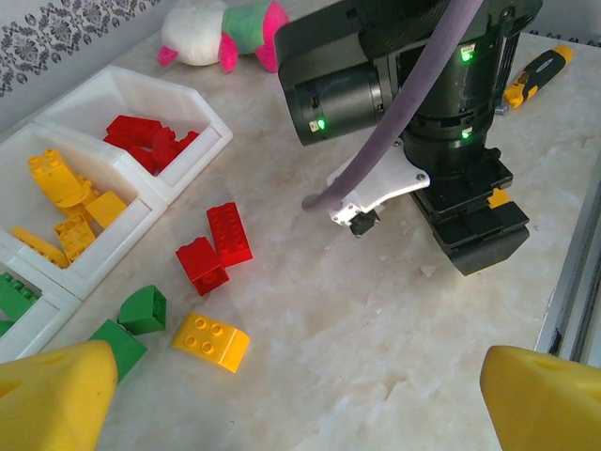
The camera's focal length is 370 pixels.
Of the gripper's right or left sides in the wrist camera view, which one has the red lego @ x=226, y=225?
Left.
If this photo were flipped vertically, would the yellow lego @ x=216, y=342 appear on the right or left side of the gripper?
Left.
